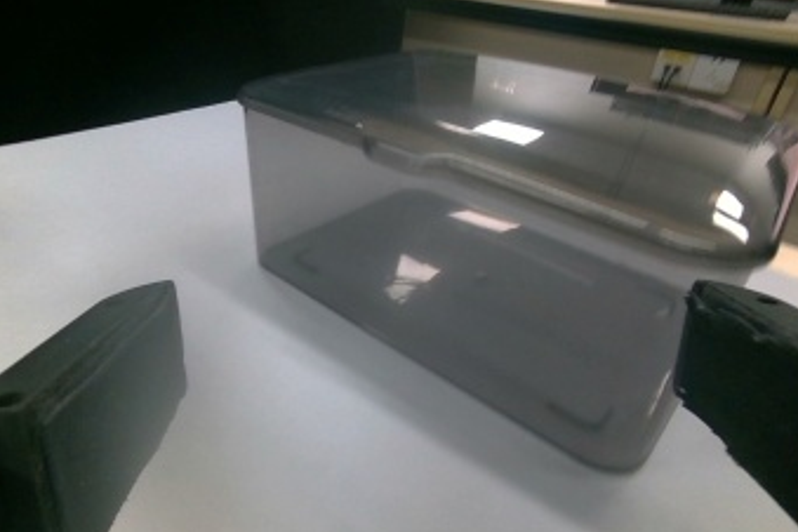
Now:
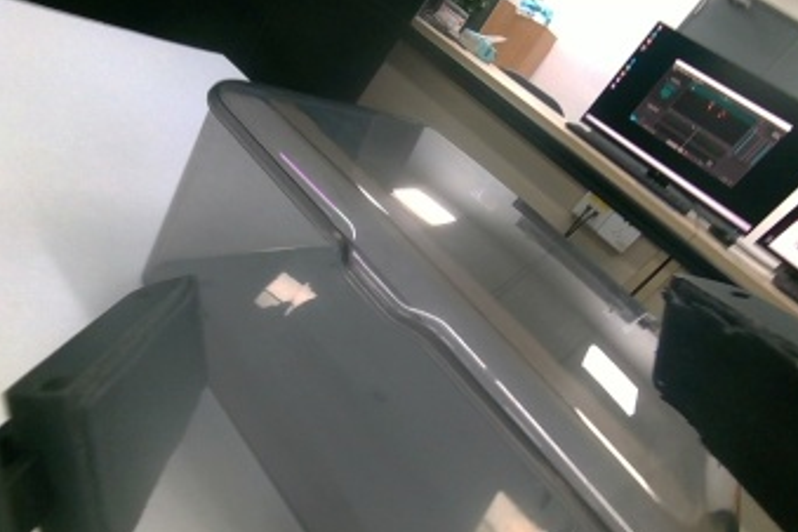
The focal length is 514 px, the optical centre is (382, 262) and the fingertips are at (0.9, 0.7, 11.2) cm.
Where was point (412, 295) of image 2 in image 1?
[428, 149]
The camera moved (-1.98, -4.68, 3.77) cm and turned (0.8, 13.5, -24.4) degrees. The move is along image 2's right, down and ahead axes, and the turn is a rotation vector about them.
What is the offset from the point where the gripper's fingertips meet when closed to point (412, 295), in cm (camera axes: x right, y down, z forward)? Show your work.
Same point in image 1: (428, 149)
Lens distortion: small
With the camera's turn undone = (428, 149) rotated by (-0.8, -13.5, 24.4) degrees = (351, 160)
Shift in y = 160 - 295 = -135 px
Pixels from centre = 160 - 262 = -102 px
Depth = (focal length * move down - pixels from centre * move ahead) / shift = (514 * (-4.68) - (-102) * 3.77) / (-135) = (-2405.52 - (-384.54)) / (-135) = -2020.98 / (-135) = 15.0 cm
Right of the camera = (x - centre x) * depth / focal length = (412 - 382) * 15.0 / 514 = 0.9 cm
Down from the camera = (y - centre y) * depth / focal length = (295 - 262) * 15.0 / 514 = 1.0 cm
From the fingertips = (right, down, depth) - fingertips = (0.9, 1.0, 15.0) - (0.9, 0.7, 11.2) = (0.0, 0.3, 3.8) cm
If I closed now, would that point be between the fingertips? no
